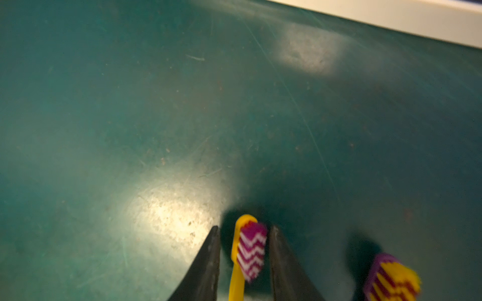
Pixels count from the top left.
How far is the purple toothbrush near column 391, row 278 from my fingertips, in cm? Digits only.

7

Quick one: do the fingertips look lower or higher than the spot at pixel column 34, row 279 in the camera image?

higher

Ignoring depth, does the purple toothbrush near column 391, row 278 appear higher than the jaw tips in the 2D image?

no

